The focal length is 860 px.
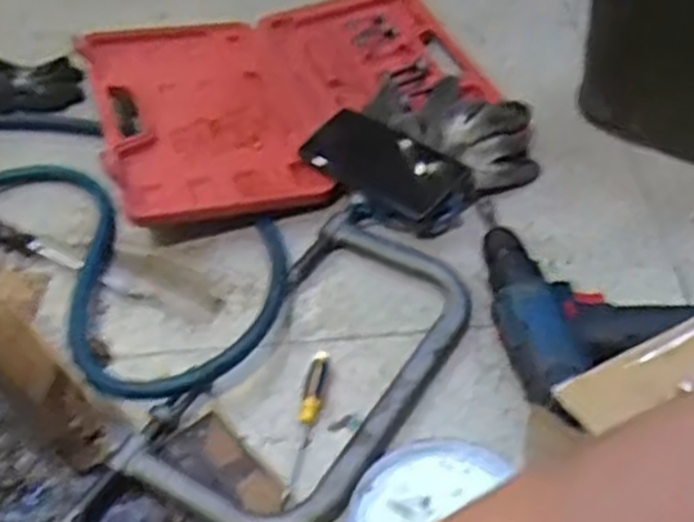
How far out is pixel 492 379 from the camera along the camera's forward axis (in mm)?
672

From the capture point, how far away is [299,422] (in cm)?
64.8

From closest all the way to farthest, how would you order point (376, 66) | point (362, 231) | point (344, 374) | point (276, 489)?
point (276, 489), point (344, 374), point (362, 231), point (376, 66)

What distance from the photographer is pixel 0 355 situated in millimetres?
686

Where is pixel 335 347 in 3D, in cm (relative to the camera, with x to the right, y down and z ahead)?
(-0.9, 7.0, 70.2)

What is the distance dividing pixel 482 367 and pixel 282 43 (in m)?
0.500

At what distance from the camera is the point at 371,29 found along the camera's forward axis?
100.9cm

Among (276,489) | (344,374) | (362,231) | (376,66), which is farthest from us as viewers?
(376,66)

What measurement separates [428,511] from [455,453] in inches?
1.81

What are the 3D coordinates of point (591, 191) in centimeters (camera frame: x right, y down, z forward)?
(22.5, -6.4, 79.1)

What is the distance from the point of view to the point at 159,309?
2.470 ft

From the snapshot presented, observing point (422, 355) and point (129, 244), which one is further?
point (129, 244)

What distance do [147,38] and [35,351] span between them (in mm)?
435

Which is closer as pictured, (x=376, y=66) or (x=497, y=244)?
(x=497, y=244)

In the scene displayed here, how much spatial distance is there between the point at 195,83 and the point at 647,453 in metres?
0.797

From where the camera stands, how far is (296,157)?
829 millimetres

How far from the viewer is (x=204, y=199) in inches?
31.20

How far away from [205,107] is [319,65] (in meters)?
0.141

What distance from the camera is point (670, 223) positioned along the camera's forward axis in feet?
2.479

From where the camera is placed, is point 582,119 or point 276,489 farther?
point 582,119

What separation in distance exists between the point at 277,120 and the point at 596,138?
0.319 meters

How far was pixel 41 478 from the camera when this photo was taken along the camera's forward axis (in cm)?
63.7

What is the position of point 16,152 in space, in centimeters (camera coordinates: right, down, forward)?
(-34.2, -11.2, 89.5)
